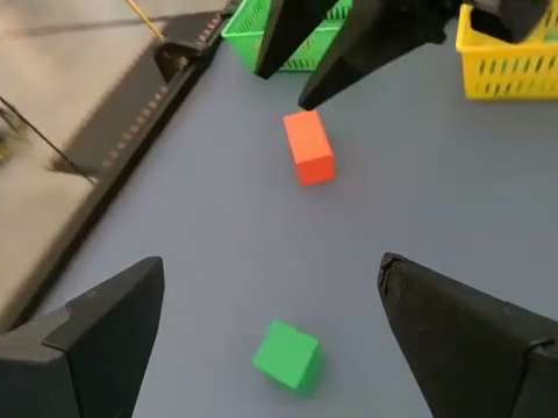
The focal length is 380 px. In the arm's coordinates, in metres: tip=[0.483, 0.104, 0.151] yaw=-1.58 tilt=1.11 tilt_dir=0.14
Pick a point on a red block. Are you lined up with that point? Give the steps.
Red block: at (310, 148)
Spot straight below the gripper: (328, 412)
Offset right in the picture ≈ 0.021 m (as if seen from straight overhead; perspective puts the point's pixel left of the landing spot)
Offset up in the picture ≈ 0.185 m
Picture right, in the arm's axes = (cos(yaw), sin(yaw)) = (cos(-1.58), sin(-1.58)) = (-0.009, -1.000)
Picture up, in the arm's axes = (-sin(yaw), cos(yaw)) = (1.000, -0.009)
Move = offset right × picture right + offset up × picture up = 0.021 × (-0.009, -1.000) + 0.185 × (1.000, -0.009) = (0.185, -0.023) m
New position = tip + move = (0.483, 0.104) + (0.185, -0.023) = (0.668, 0.081) m
Length of the move = √(0.185² + (-0.023)²) = 0.186 m
Lined up (within 0.02 m)? 0.186 ≥ 0.02, so no
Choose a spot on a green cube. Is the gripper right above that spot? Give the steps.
Green cube: at (287, 353)
Spot straight below the gripper: (328, 412)
Offset right in the picture ≈ -0.015 m
Offset up in the picture ≈ 0.024 m
Picture right, in the arm's axes = (cos(yaw), sin(yaw)) = (cos(-1.58), sin(-1.58)) = (-0.009, -1.000)
Picture up, in the arm's axes = (-sin(yaw), cos(yaw)) = (1.000, -0.009)
Move = offset right × picture right + offset up × picture up = -0.015 × (-0.009, -1.000) + 0.024 × (1.000, -0.009) = (0.024, 0.015) m
New position = tip + move = (0.483, 0.104) + (0.024, 0.015) = (0.507, 0.119) m
Length of the move = √(0.024² + 0.015²) = 0.028 m
Lined up (within 0.02 m)? 0.028 ≥ 0.02, so no
